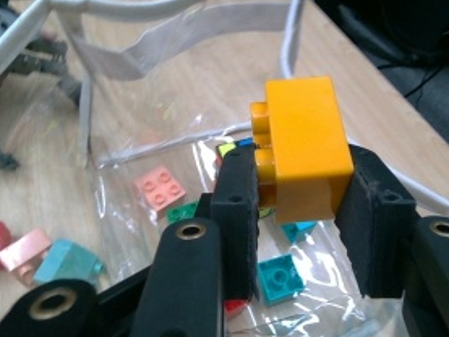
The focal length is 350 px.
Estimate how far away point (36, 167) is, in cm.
33.1
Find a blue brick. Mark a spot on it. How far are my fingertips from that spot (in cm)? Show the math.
Where the fingertips would meet: pixel (296, 168), depth ≈ 11.2 cm
Blue brick: pixel (282, 282), depth ≈ 28.9 cm
Forward = object depth - fingertip depth = 28.9 - 11.2 = 17.7 cm
Right of the fingertips ≈ 0.3 cm
Down from the fingertips ≈ 10.4 cm
Straight-line distance = √(forward² + right² + down²) = √(17.7² + 0.3² + 10.4²) = 20.5 cm
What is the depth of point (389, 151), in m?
0.428
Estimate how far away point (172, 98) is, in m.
0.420
